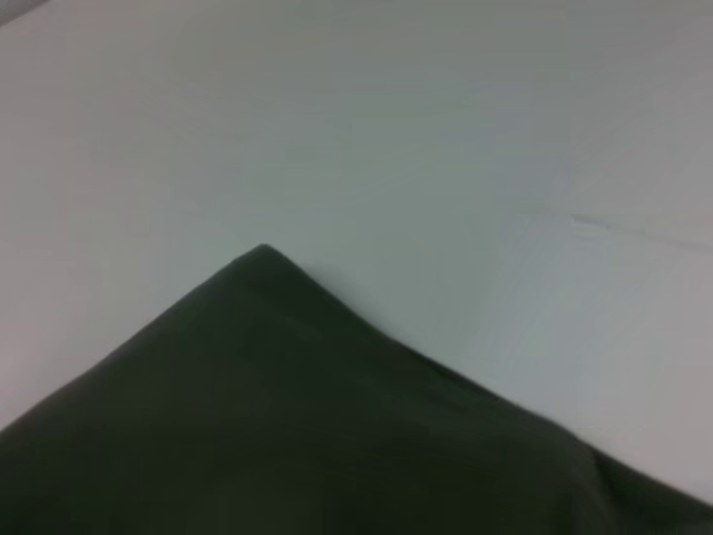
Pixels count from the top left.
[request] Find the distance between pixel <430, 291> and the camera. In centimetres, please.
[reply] It's about 30.8 cm away.
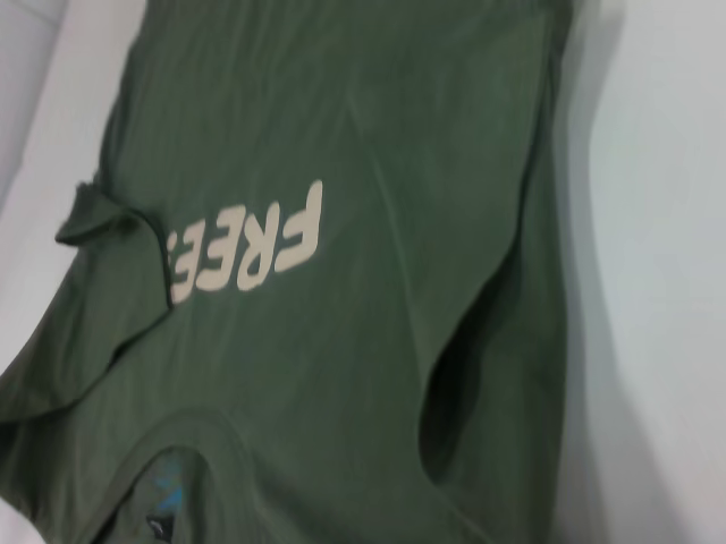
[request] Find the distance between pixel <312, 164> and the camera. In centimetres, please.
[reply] It's about 38.0 cm away.
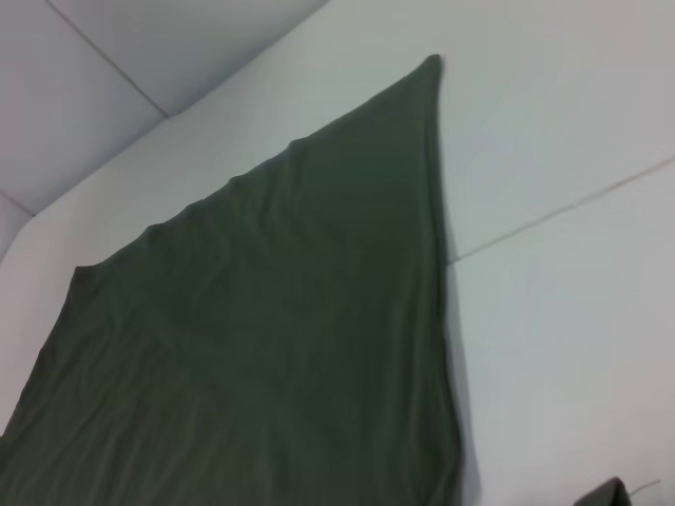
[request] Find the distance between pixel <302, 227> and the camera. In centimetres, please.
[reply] It's about 54.7 cm away.
